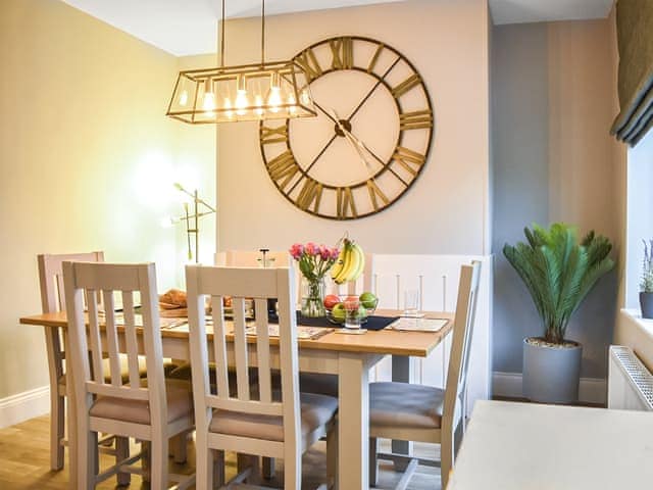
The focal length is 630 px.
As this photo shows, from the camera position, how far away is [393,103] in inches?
159

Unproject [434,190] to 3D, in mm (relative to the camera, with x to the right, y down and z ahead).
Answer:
(684, -347, 3990)

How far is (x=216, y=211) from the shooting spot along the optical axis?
4441 mm

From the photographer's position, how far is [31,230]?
151 inches

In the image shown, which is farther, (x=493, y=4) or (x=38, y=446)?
(x=493, y=4)

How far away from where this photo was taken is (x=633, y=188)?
3.50 m

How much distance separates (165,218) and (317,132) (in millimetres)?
1614

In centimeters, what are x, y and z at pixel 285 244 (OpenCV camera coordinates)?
(-28, 0, 430)

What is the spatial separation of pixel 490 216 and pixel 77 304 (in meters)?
2.61

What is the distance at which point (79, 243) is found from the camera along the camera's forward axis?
4219 mm

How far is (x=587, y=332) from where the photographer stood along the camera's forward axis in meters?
4.23

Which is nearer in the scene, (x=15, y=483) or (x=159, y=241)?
(x=15, y=483)

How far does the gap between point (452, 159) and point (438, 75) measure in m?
0.54

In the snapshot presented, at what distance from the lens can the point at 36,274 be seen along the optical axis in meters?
3.86

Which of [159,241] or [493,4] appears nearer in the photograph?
[493,4]

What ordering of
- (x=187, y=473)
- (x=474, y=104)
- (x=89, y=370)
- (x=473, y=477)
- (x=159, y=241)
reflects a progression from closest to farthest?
1. (x=473, y=477)
2. (x=89, y=370)
3. (x=187, y=473)
4. (x=474, y=104)
5. (x=159, y=241)

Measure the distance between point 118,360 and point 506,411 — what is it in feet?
5.58

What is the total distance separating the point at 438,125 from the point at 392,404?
2097mm

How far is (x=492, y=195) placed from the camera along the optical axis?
428 cm

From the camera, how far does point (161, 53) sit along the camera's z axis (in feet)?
16.6

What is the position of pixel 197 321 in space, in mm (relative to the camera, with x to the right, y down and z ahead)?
(-458, 270, 2229)

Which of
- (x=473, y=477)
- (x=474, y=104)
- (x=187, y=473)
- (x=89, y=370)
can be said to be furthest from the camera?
(x=474, y=104)

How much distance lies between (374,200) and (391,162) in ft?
0.87
